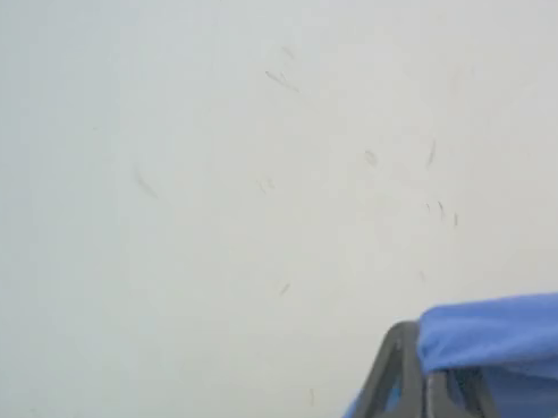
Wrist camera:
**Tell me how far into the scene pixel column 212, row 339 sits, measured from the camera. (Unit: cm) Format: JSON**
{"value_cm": 57.4}

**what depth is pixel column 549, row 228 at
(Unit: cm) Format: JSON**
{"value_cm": 56.5}

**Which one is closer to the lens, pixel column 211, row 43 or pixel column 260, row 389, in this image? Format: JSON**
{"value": "pixel column 211, row 43"}

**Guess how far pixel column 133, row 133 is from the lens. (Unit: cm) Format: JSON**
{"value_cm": 51.8}

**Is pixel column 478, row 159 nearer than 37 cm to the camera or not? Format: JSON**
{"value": false}

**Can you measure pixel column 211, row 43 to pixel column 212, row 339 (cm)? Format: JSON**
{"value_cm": 27.3}

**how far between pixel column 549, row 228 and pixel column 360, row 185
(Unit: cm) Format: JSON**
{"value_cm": 22.0}

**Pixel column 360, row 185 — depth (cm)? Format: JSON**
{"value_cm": 54.1}

